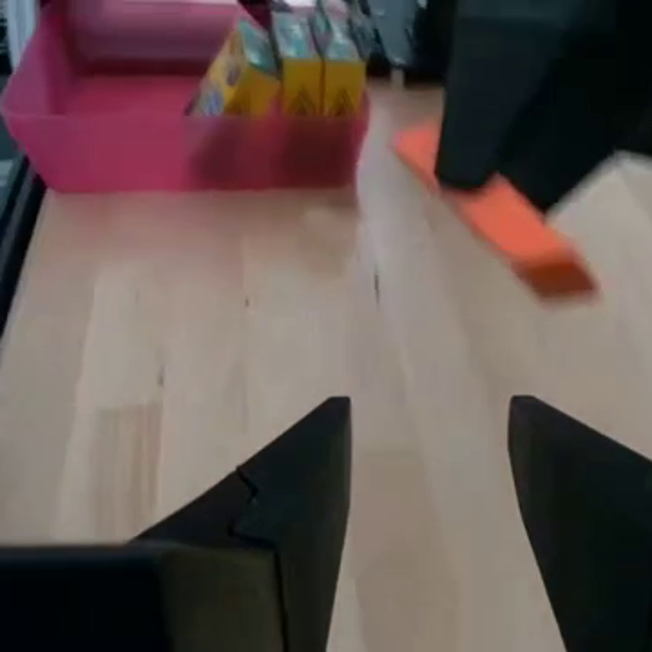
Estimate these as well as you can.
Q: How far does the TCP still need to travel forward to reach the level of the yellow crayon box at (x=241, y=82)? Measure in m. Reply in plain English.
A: Along where the gripper points, the separation between its tips and the yellow crayon box at (x=241, y=82) is 0.345 m.
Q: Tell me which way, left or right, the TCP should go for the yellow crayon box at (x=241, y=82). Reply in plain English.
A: The lateral correction needed for the yellow crayon box at (x=241, y=82) is to the left.
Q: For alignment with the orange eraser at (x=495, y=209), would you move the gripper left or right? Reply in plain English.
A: From the hand's current position, the orange eraser at (x=495, y=209) is to the right.
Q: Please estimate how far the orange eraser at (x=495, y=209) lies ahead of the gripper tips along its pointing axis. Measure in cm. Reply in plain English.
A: The orange eraser at (x=495, y=209) lies ahead of the gripper tips, along the gripper axis, by 4.4 cm.
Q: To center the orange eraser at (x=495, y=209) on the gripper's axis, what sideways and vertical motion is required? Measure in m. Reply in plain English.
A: To line the gripper up with the orange eraser at (x=495, y=209) in its own frame, it should move 0.016 m right and 0.032 m up.
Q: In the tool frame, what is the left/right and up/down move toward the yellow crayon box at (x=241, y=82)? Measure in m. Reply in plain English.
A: Aligning the claw with the yellow crayon box at (x=241, y=82) in the end effector's frame takes 0.109 m left and 0.069 m up.
